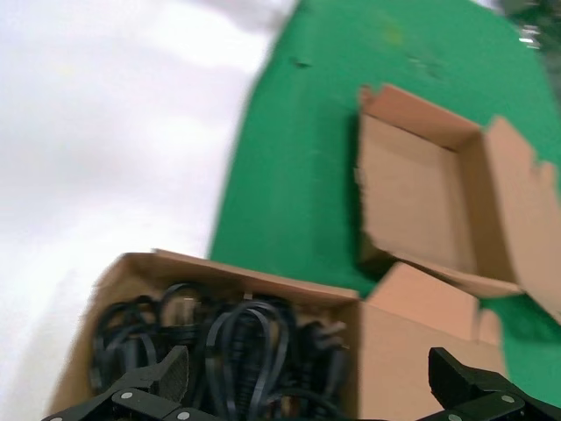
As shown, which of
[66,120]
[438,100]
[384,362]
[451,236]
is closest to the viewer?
[384,362]

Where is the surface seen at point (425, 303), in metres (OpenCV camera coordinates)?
(0.144, 0.092, 0.343)

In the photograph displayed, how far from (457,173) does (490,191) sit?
0.068 meters

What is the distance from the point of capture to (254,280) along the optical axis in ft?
0.928

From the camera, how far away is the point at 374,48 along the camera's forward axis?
1.926 ft

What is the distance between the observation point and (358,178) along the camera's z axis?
1.275 feet

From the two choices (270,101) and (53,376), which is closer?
(53,376)

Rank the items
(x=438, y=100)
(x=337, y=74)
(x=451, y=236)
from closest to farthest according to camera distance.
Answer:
(x=451, y=236) → (x=337, y=74) → (x=438, y=100)

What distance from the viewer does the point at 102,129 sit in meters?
0.347

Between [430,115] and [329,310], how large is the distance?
32.9 centimetres

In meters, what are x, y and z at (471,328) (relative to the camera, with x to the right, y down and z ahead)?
(0.209, 0.129, 0.378)

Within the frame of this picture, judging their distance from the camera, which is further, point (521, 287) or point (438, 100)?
point (438, 100)

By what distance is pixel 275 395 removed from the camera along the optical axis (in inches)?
9.48

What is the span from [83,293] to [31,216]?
8.2 centimetres

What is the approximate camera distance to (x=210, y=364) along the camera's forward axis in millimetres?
236

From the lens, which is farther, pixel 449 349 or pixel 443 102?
pixel 443 102

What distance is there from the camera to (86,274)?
287 millimetres

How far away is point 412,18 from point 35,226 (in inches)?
28.78

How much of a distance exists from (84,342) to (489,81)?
2.627 feet

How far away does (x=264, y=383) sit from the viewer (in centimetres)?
24.0

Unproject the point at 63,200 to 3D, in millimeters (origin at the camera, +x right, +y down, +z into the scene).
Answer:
(-196, -11, 305)

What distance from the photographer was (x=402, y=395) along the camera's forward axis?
29.5 cm

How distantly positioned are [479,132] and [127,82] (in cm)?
48.4
